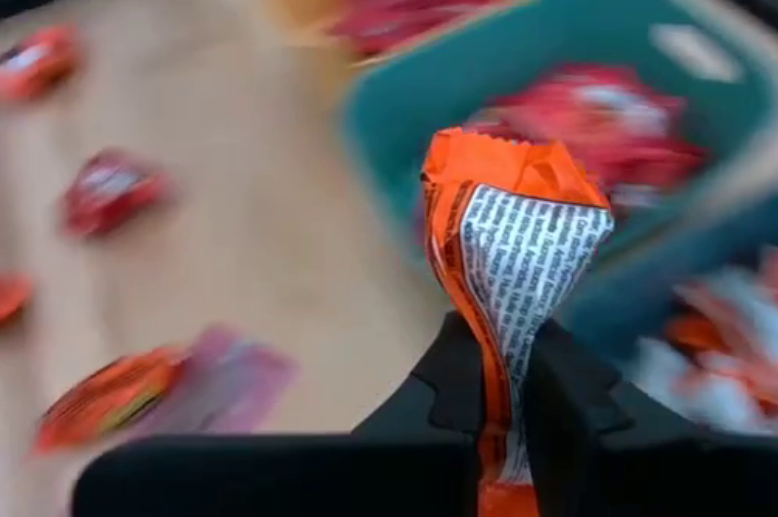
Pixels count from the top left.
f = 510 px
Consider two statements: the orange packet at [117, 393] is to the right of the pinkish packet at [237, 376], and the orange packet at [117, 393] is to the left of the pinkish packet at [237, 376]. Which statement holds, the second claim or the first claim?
the second claim

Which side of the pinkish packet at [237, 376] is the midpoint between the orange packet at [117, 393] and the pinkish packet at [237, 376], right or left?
left

